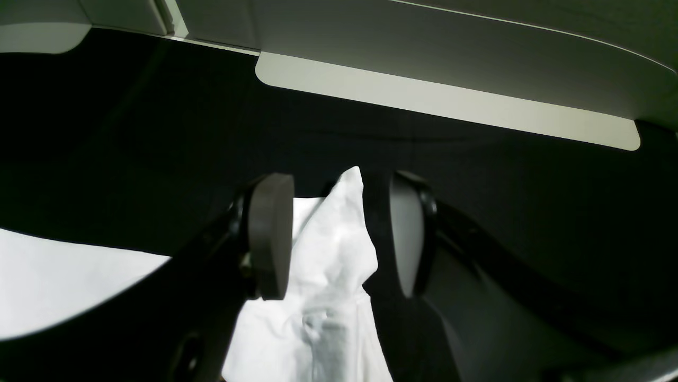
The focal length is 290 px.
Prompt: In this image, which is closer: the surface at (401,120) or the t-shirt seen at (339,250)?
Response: t-shirt seen at (339,250)

